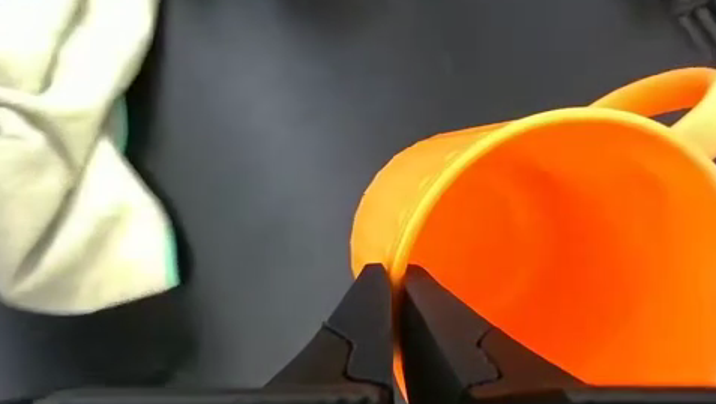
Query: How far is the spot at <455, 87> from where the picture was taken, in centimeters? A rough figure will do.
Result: 33 cm
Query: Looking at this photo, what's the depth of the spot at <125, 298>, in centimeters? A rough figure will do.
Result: 31 cm
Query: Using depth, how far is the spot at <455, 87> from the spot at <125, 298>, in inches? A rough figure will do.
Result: 10 in
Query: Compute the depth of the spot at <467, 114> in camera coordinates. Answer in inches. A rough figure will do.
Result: 13 in
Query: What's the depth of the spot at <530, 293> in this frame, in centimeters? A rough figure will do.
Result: 16 cm
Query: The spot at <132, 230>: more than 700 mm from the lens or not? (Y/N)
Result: N
